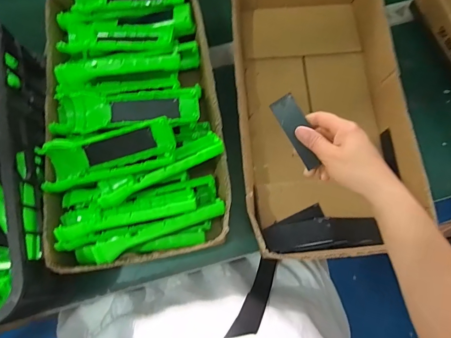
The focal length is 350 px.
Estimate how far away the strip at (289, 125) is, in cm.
42.3
